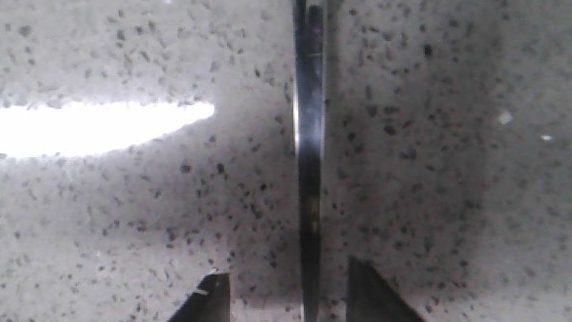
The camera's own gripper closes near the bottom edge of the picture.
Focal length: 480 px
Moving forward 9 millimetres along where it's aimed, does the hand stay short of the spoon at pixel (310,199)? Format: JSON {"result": true}
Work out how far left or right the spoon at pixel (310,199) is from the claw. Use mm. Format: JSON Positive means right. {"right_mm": 4}
